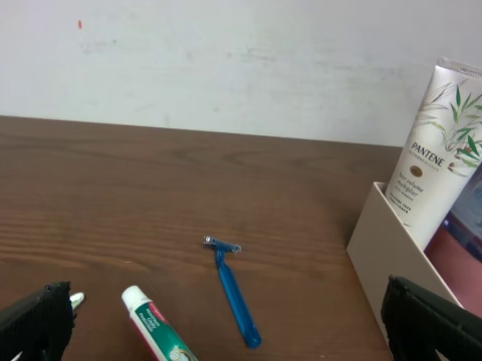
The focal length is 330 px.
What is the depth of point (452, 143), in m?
0.24
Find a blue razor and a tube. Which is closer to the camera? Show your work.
Blue razor: at (222, 247), depth ≈ 35.1 cm
Tube: at (474, 99), depth ≈ 23.2 cm
Compare the depths: 23.2 < 35.1
Closer: tube
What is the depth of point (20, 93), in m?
0.57
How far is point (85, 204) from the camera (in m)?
0.40
